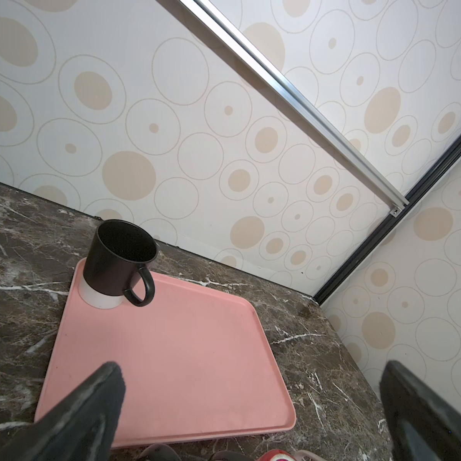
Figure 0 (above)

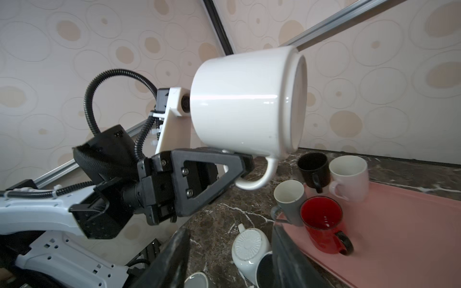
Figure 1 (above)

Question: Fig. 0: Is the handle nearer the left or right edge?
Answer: left

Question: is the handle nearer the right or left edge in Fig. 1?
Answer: right

